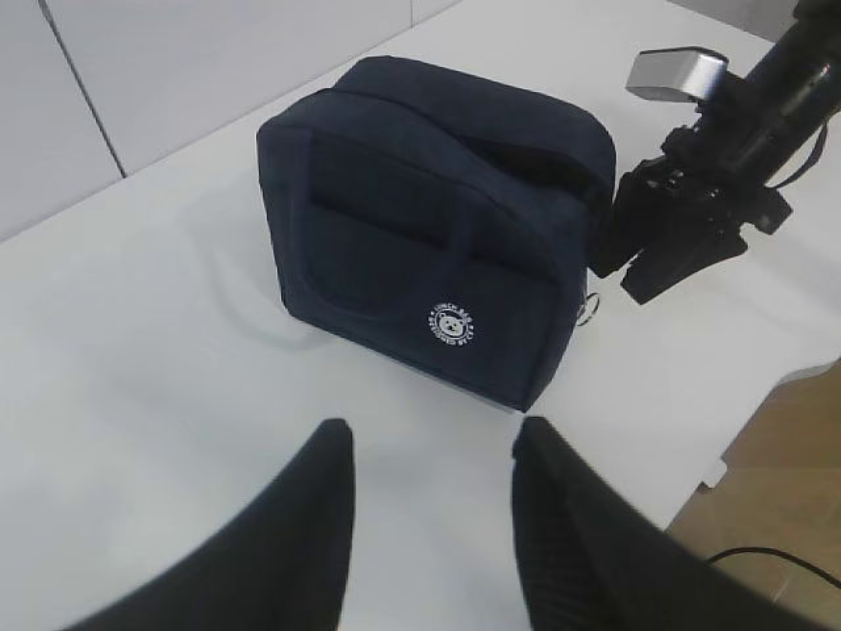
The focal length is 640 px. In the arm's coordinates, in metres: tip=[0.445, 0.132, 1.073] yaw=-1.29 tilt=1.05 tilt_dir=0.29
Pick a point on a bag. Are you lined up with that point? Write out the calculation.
Bag: at (434, 237)
Spot straight below the gripper: below the image
Error right in the image ~ 0.003 m
Error up in the image ~ 0.212 m
Image right, in the arm's axes = (cos(yaw), sin(yaw)) = (cos(-1.29), sin(-1.29)) = (0.277, -0.961)
Image up, in the arm's axes = (-sin(yaw), cos(yaw)) = (0.961, 0.277)
Move = error right * image right + error up * image up = 0.003 * (0.277, -0.961) + 0.212 * (0.961, 0.277) = (0.205, 0.056) m
Goal = tip + move = (0.445, 0.132) + (0.205, 0.056) = (0.650, 0.188) m
Length of the move = sqrt(0.205**2 + 0.056**2) = 0.213 m
Lined up (within 0.02 m)? 0.213 >= 0.02, so no
